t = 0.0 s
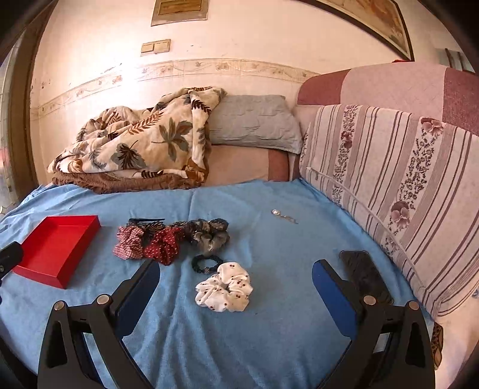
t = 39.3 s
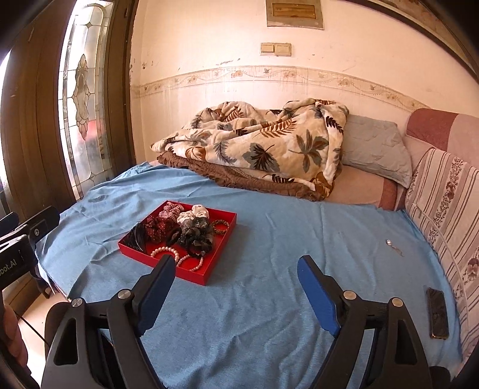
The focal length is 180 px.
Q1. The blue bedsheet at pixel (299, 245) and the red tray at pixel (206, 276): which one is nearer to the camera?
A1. the red tray

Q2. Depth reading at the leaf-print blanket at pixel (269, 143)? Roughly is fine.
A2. 0.65 m

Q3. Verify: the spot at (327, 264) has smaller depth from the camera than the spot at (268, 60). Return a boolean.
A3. true

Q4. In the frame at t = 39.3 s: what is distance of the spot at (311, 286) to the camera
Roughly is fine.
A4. 0.09 m

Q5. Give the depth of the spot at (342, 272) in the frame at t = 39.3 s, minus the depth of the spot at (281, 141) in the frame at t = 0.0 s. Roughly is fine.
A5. -0.31 m

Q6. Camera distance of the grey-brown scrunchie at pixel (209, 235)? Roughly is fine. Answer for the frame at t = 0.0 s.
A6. 0.36 m

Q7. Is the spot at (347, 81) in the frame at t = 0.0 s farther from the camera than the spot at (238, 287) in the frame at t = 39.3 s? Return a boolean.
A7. true

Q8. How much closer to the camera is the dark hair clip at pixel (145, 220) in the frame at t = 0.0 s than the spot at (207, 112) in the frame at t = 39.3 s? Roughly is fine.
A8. 0.56 m

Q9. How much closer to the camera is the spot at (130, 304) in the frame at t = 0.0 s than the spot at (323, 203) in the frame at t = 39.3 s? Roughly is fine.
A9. 0.59 m

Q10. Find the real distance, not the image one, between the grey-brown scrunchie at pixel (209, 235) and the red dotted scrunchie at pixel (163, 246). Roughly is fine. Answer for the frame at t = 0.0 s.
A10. 0.09 m

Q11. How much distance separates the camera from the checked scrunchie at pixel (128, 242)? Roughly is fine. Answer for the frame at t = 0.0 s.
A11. 0.33 m

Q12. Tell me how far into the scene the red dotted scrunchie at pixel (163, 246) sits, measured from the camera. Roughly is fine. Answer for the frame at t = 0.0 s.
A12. 0.33 m

